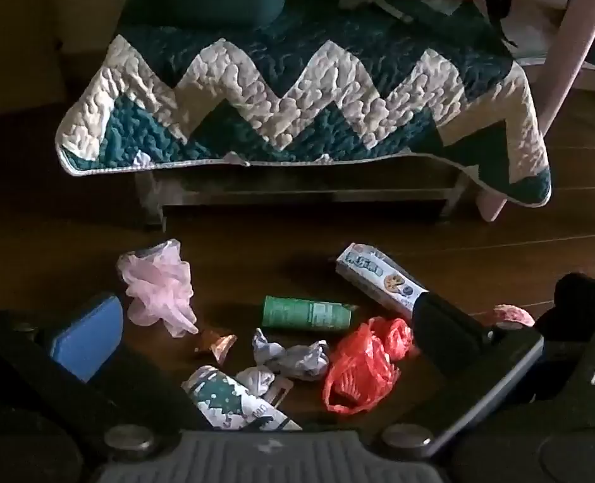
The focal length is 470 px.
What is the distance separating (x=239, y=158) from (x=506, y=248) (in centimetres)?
58.2

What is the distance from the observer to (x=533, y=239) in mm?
930

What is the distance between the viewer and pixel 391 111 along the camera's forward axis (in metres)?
0.640

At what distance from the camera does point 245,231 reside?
871mm

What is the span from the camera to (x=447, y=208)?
2.914ft

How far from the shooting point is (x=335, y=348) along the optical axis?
0.759 m

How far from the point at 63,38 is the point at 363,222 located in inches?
32.83

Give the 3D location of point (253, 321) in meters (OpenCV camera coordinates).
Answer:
(-0.073, 0.134, 0.777)

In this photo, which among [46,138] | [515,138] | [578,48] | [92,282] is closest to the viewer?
[578,48]

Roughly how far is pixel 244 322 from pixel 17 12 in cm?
79.0

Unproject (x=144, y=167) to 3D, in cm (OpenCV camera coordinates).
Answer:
(-22.9, -10.8, 67.2)

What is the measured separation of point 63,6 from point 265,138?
2.218 ft

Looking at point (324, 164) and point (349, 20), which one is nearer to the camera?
point (349, 20)

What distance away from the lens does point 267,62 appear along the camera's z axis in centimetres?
56.3

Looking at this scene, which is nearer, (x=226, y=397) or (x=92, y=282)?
(x=226, y=397)

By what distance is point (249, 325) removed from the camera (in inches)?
30.43

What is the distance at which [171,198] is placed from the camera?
78.1cm

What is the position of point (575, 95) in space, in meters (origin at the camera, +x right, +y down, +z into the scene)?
(0.893, -0.429, 1.253)

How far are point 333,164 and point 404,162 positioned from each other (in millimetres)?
129

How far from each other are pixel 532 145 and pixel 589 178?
549 mm

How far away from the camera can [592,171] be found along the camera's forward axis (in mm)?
1073

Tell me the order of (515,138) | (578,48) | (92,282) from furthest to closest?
(92,282), (515,138), (578,48)

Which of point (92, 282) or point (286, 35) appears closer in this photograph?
point (286, 35)
